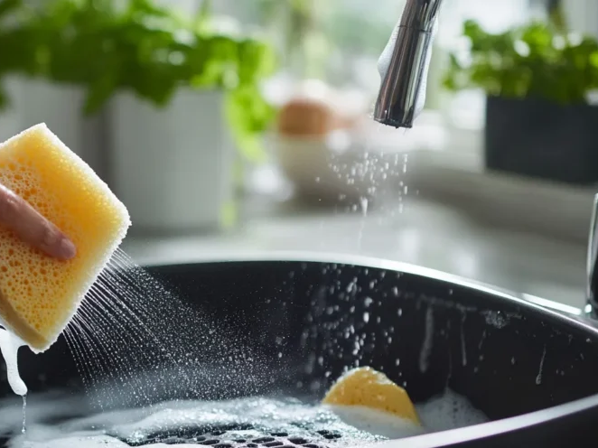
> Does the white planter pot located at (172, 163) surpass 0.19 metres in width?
No
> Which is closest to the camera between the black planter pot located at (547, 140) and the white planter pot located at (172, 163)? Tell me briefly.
The black planter pot.
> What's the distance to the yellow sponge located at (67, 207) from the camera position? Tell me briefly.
Roughly 0.81 metres from the viewpoint.
